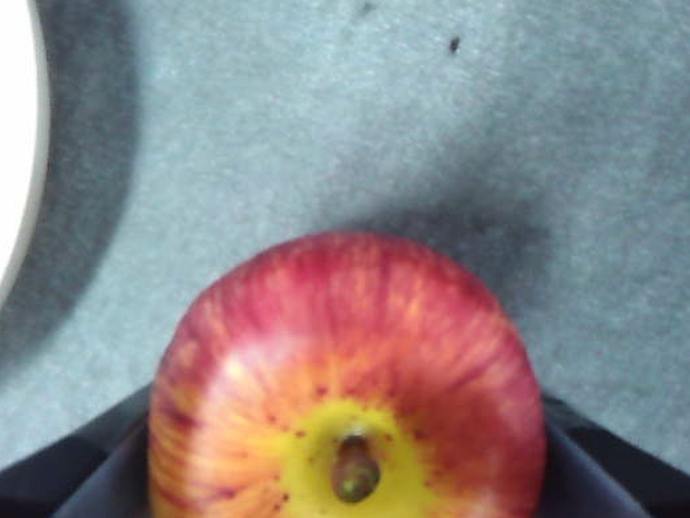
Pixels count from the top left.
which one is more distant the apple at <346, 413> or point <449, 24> point <449, 24>
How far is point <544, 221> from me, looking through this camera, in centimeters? 15.0 cm
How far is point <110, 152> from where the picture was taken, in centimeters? 16.0 cm
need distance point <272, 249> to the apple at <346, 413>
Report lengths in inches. 1.3 in
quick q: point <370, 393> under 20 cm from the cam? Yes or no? yes
